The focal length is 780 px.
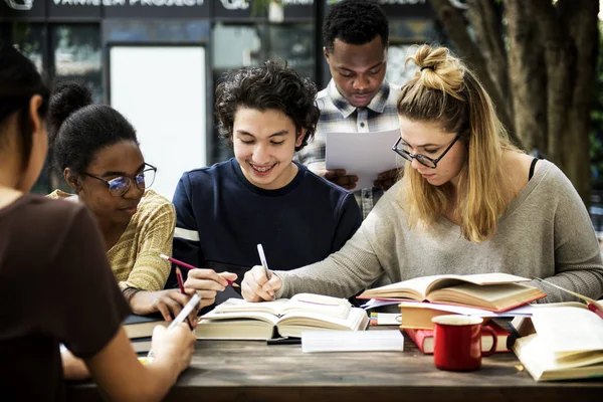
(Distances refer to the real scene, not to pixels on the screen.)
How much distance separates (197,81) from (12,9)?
2610 millimetres

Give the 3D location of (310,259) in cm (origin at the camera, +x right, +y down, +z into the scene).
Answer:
(3, 23, 304)

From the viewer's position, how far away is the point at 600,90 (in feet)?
39.7

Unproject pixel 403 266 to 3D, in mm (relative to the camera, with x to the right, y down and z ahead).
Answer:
(390, 252, 3000)

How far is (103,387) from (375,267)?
1.50m

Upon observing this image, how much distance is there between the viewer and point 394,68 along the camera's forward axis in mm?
10047

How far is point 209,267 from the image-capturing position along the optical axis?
9.91ft

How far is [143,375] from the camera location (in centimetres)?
171

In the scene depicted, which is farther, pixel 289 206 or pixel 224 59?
pixel 224 59

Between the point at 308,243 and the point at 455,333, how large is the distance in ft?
3.81

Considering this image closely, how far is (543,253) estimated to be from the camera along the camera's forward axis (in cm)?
284

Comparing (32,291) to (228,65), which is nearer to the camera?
(32,291)

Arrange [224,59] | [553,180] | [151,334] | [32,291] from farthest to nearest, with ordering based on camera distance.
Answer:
[224,59] → [553,180] → [151,334] → [32,291]

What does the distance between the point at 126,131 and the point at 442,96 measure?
114cm

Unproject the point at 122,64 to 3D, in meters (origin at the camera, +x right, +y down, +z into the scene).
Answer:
(-2.39, -1.81, 10.44)

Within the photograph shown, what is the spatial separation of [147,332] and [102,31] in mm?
8876

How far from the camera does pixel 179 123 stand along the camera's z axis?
1055 cm

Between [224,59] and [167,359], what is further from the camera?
[224,59]

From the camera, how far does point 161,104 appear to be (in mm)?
10594

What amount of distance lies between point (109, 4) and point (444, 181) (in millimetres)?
8431

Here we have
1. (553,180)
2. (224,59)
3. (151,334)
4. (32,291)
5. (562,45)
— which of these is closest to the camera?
(32,291)

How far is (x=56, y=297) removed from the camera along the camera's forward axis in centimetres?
148

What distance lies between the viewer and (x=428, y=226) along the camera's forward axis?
2.94 metres
